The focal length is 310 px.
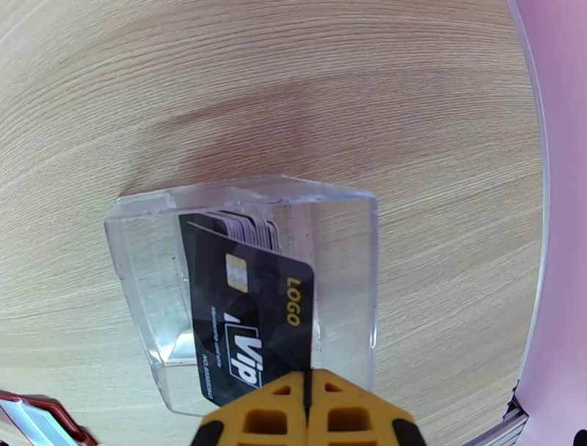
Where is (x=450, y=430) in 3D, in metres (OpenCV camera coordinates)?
(0.151, 0.207, 0.237)

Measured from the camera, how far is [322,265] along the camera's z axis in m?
0.166

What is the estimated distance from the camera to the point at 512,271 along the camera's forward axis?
0.194m

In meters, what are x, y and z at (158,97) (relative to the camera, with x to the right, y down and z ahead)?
(-0.074, -0.067, 0.131)

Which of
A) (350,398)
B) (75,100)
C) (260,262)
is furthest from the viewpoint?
(75,100)

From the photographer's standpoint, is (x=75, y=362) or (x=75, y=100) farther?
(x=75, y=362)

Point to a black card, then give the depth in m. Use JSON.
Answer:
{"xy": [250, 323], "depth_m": 0.099}

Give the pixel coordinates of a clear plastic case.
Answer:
(344, 242)

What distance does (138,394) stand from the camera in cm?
17.3

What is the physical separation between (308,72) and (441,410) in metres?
0.283

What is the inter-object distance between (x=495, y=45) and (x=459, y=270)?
0.524 ft

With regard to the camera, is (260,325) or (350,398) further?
(260,325)

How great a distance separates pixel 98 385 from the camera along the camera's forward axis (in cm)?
16.7

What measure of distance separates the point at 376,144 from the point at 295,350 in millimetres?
111

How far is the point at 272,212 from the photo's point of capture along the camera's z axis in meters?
0.153

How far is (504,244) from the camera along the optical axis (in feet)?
0.608

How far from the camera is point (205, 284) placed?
0.108m

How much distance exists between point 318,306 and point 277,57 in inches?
5.34

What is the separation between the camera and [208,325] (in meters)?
0.110
